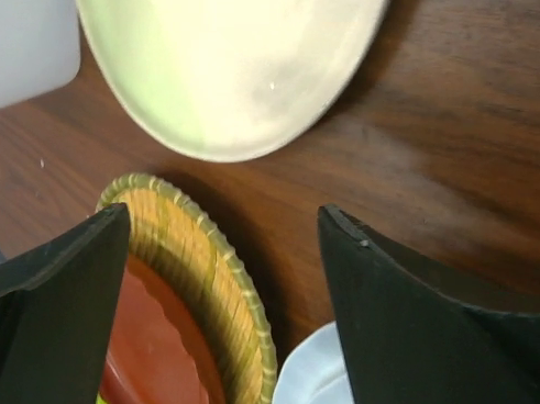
> What direction should the gripper shift laterally to get farther from the woven yellow plate at <176, 238>?
Options: left | right
right
> Is the white plate at <232, 4> situated within 45 mm of the tips of the gripper's fingers, straight-line?
Options: Yes | No
No
> To drag the woven yellow plate at <176, 238> across to the white plate at <232, 4>, does it go up or down in the image?
Options: up | down
up
